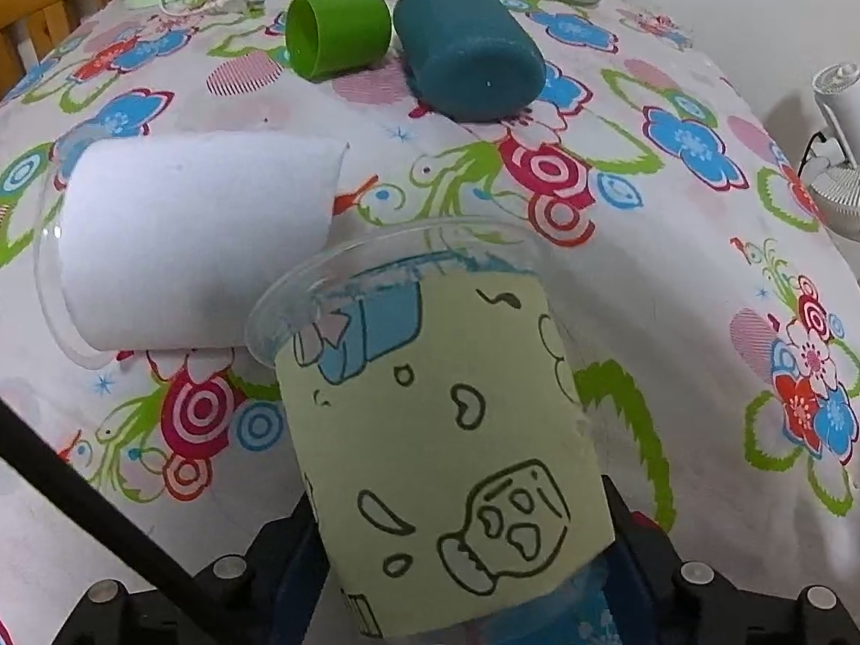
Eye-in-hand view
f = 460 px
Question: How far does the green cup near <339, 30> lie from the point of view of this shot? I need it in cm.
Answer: 19.4 cm.

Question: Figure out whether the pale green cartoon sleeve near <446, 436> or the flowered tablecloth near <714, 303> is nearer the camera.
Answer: The pale green cartoon sleeve.

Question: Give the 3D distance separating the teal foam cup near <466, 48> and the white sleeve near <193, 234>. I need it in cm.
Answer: 15.4 cm.

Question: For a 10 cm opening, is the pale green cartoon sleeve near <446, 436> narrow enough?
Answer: Yes.

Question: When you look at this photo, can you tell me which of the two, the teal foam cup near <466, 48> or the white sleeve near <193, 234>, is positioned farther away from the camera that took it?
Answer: The teal foam cup.

